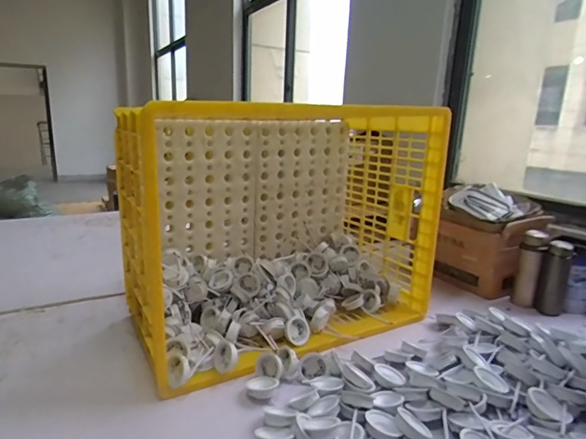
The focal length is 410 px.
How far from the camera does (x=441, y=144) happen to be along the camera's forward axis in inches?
46.14

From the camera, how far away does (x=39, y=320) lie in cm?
113.5

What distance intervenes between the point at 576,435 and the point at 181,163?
3.462 feet

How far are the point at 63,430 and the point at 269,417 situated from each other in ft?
1.306

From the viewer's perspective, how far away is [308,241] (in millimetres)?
1447

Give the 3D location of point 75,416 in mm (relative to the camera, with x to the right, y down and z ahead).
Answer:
(-437, 398, 782)

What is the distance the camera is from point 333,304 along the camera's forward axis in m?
1.202

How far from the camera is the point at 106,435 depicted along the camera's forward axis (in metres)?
0.736

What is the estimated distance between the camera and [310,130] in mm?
1361

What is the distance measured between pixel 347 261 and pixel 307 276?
149mm

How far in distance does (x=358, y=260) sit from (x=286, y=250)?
0.249 m

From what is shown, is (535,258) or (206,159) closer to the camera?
(206,159)

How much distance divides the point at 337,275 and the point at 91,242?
46.66 inches

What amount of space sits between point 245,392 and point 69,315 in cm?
63.8

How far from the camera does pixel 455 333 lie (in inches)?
45.87

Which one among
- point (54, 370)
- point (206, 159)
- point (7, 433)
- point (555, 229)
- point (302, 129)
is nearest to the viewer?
point (7, 433)

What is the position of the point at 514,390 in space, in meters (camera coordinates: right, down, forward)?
(0.472, 0.367, 0.924)

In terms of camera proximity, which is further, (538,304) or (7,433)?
(538,304)

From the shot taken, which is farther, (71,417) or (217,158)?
(217,158)

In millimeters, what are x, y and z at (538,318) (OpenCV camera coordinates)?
(716, 292, 1268)

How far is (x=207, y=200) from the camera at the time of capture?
1.209 m

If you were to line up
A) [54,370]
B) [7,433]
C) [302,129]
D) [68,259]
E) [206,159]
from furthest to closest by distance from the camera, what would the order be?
[68,259], [302,129], [206,159], [54,370], [7,433]

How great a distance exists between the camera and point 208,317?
1104 mm
